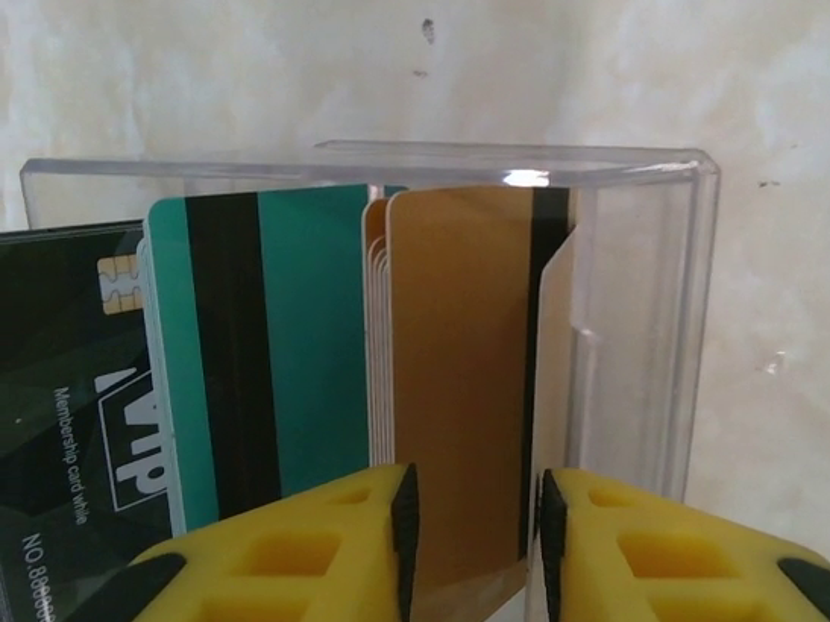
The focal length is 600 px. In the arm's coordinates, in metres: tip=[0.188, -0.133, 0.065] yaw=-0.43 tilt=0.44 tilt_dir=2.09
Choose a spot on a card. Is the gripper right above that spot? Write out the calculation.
Card: at (258, 289)
Where the gripper would land: (489, 482)
Gap right in the image ≈ -0.045 m
Gap up in the image ≈ 0.029 m
Image right, in the arm's axes = (cos(yaw), sin(yaw)) = (cos(-0.43), sin(-0.43)) = (0.909, -0.417)
Image up, in the arm's axes = (-sin(yaw), cos(yaw)) = (0.417, 0.909)
Move = gap right · image right + gap up · image up = -0.045 · (0.909, -0.417) + 0.029 · (0.417, 0.909) = (-0.029, 0.045) m
Target = tip + move = (0.188, -0.133) + (-0.029, 0.045) = (0.159, -0.088) m
Distance to move = √((-0.029)² + 0.045²) = 0.054 m
Lined up (within 0.02 m)? 0.054 ≥ 0.02, so no
